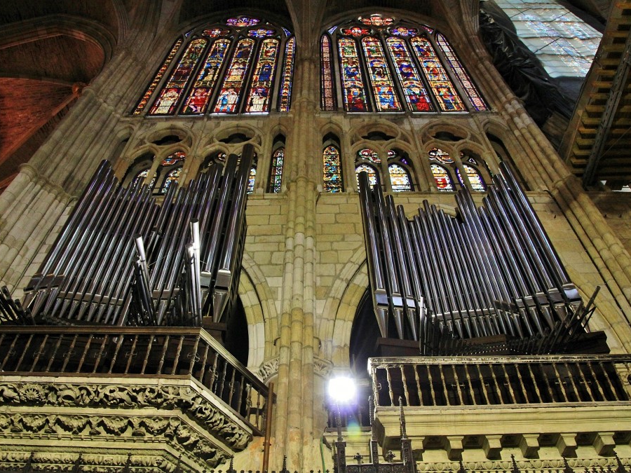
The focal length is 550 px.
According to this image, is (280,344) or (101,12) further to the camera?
(101,12)

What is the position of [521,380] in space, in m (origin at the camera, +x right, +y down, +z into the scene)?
(2.25, 1.58, 6.05)

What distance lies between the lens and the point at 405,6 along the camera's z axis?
19.2m

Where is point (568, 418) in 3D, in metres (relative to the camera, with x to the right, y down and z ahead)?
(2.59, 1.87, 5.69)

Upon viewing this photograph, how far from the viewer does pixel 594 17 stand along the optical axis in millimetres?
19184

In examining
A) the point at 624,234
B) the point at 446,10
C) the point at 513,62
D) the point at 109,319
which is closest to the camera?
the point at 109,319

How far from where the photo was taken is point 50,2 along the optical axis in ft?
55.5

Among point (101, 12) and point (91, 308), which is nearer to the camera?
point (91, 308)

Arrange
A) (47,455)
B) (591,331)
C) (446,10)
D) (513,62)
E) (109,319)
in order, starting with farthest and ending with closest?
(446,10) > (513,62) > (591,331) > (109,319) > (47,455)

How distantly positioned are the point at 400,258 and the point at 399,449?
295cm

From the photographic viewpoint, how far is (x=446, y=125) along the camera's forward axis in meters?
13.4

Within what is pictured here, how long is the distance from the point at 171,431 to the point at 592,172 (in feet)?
30.0

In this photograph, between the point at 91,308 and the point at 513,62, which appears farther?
the point at 513,62

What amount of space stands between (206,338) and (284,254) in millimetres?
3250

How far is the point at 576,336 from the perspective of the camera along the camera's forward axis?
696cm

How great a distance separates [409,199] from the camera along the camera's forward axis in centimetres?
1080

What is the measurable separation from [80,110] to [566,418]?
11.3m

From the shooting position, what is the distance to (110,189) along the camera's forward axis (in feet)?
30.4

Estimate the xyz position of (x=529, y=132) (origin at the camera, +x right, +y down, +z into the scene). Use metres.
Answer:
(4.74, -2.30, 12.27)

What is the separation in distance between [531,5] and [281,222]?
1548 cm

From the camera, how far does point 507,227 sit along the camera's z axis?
8788mm

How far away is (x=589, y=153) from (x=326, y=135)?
5625mm

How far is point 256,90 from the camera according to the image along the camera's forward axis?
49.0 ft
